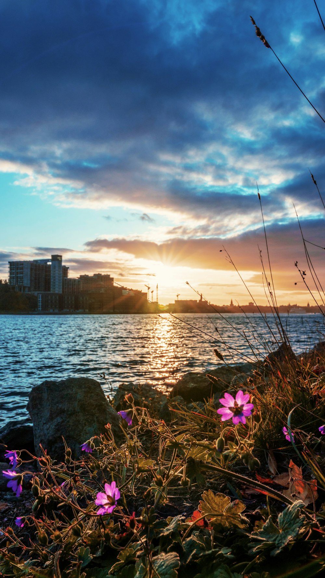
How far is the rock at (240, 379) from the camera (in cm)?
361.7
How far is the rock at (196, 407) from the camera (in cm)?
560.9
